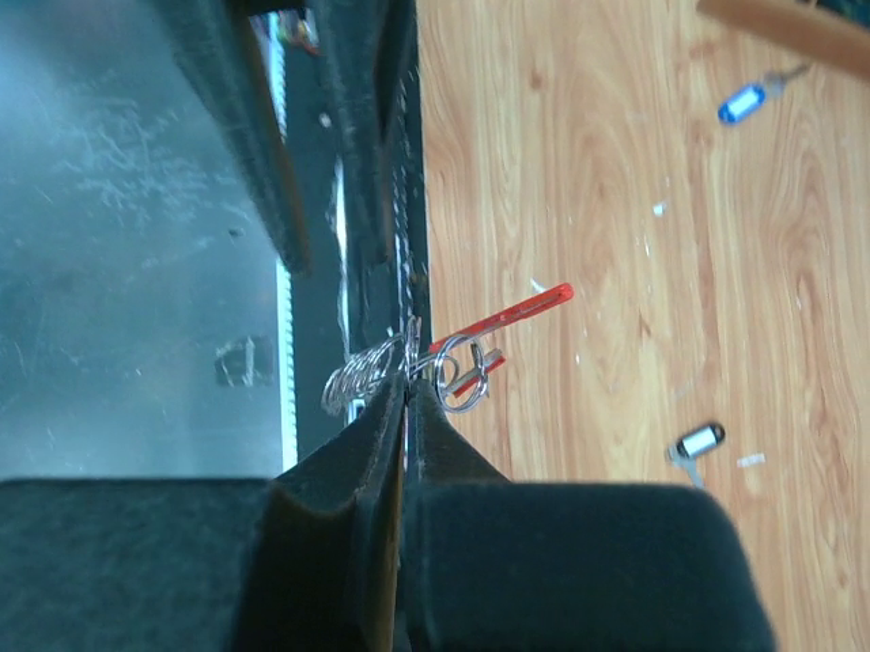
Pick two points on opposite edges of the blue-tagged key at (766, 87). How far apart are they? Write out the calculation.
Actual size ≈ 9.2 cm
Opposite edges: (721, 119), (796, 67)
Size in pixels = √((796 - 721)² + (119 - 67)²) = 91 px
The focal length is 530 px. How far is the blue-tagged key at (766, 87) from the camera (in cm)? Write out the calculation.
Distance from the camera = focal length × actual size / size in pixels = 530 × 9.2 / 91 = 53.6 cm
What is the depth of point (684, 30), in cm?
52.2
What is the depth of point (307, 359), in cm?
51.0
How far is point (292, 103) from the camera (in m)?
0.53
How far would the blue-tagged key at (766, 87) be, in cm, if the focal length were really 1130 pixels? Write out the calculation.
Distance from the camera = focal length × actual size / size in pixels = 1130 × 9.2 / 91 = 114.2 cm
